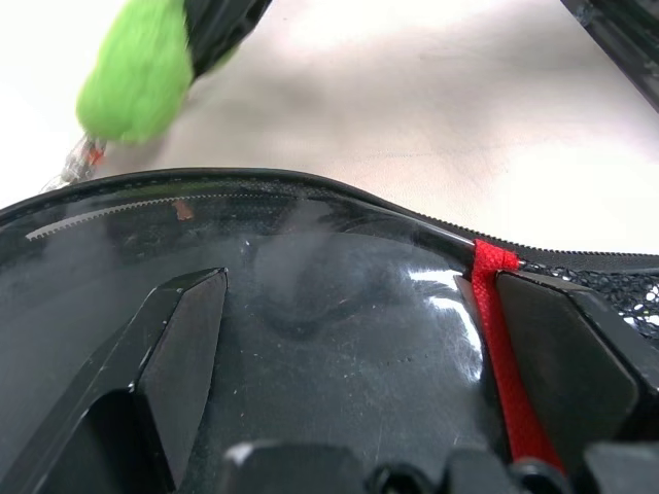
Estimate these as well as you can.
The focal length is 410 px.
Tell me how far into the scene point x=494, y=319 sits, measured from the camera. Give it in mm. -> 100mm from the camera.
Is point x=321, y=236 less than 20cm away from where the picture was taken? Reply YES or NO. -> YES
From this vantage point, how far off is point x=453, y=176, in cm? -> Approximately 14.6cm.
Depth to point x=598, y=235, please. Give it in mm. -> It's 128mm away.
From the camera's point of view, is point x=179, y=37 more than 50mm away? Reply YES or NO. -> YES
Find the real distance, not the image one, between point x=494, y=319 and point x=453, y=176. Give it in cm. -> Straight line: 6.4cm.
